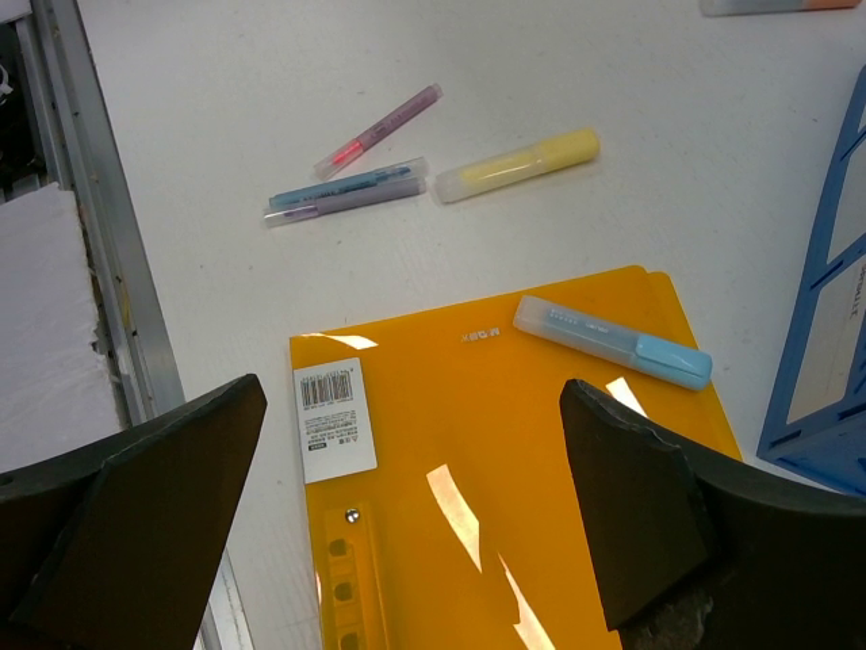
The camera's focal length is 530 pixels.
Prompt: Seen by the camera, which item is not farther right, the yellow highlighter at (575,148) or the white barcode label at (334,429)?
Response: the white barcode label

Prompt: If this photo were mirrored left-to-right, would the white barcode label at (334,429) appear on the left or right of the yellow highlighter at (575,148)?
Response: right

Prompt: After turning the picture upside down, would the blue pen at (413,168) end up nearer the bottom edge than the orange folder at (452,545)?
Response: yes

